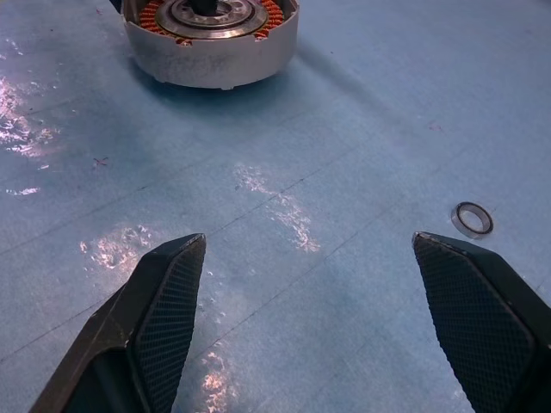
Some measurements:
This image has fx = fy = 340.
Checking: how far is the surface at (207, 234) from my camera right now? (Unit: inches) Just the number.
5.8
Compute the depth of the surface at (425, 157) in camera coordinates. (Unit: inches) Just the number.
7.8
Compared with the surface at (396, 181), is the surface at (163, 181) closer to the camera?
yes
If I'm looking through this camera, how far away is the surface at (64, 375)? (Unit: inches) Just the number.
2.2
